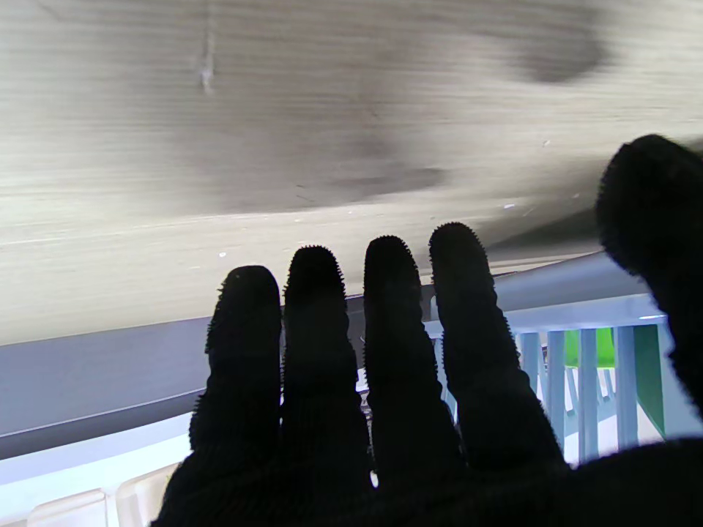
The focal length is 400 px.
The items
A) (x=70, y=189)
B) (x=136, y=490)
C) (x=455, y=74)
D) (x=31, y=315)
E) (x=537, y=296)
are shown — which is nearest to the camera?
(x=455, y=74)

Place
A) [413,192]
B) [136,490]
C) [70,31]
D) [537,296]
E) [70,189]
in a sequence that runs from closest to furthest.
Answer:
[70,31], [70,189], [413,192], [537,296], [136,490]

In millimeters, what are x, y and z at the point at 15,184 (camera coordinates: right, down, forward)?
(-87, -21, 112)

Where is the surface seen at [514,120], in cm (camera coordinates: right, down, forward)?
(4.8, -4.2, 11.3)

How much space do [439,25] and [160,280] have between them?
0.766 feet

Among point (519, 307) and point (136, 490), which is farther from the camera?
point (136, 490)

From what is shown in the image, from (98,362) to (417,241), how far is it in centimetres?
47.0

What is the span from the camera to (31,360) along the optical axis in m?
0.512

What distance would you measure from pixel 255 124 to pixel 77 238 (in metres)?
0.103

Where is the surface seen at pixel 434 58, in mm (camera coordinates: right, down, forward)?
(18, -43, 82)

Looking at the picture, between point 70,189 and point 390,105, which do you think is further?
point 70,189

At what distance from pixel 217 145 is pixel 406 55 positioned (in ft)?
0.176

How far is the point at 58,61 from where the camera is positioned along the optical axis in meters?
0.072

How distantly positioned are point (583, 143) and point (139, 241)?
180 mm

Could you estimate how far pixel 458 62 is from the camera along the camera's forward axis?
8.4 centimetres

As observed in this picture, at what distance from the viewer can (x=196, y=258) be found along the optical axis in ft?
0.710

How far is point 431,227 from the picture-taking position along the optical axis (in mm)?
226

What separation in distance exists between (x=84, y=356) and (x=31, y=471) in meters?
0.128

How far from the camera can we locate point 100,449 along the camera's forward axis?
489 mm

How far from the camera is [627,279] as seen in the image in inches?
6.84

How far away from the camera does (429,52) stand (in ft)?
0.263

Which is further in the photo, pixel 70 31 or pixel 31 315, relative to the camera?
pixel 31 315

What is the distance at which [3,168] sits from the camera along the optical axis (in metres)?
0.104
